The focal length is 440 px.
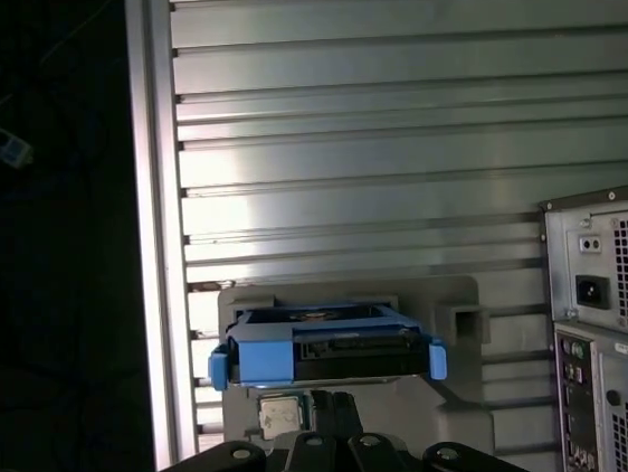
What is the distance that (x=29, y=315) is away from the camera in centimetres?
114.5

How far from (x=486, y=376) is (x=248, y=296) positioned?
0.214 metres

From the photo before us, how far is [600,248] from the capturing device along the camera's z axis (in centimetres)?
33.4

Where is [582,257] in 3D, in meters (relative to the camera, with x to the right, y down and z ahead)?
(0.213, 0.017, 0.353)

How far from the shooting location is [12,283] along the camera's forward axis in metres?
1.143

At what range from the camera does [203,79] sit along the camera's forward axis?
14.69 inches

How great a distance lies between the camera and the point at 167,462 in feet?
1.176

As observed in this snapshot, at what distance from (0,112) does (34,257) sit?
1.321ft

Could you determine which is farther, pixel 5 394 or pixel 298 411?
pixel 5 394

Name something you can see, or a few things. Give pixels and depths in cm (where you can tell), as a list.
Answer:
- computer case [602, 337]: 31.5 cm
- grey holder [463, 398]
- slatted table [390, 135]: 38.1 cm
- disk [329, 354]: 21.7 cm

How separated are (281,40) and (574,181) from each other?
28.2cm

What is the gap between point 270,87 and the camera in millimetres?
377

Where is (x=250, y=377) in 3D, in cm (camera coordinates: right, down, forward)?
(-3.0, 6.8, 21.1)

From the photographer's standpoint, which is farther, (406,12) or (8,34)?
(8,34)

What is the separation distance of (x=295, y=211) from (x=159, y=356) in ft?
0.544

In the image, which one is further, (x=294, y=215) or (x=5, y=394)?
(x=5, y=394)

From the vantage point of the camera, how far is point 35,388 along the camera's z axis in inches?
45.02

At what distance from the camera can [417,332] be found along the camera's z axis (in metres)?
0.232
